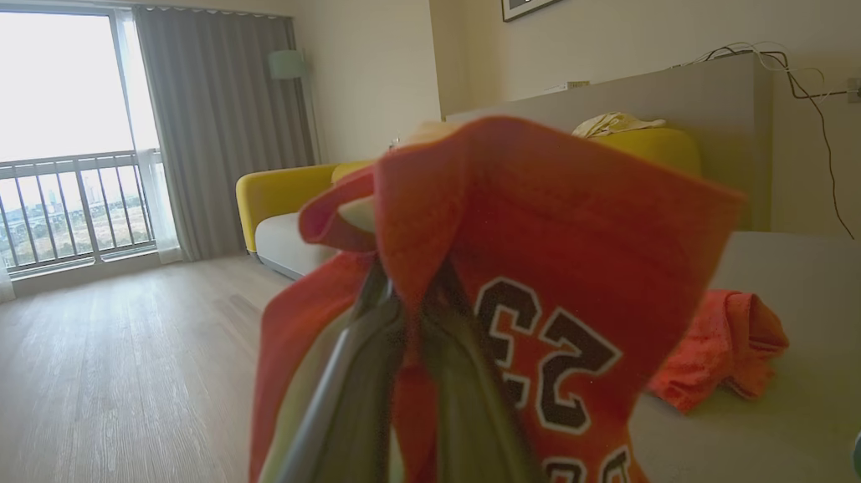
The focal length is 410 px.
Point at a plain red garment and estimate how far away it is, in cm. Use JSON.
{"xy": [733, 340], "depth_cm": 43.6}
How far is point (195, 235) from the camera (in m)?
3.154
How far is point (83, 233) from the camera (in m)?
2.832
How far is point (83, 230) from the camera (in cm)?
283.1
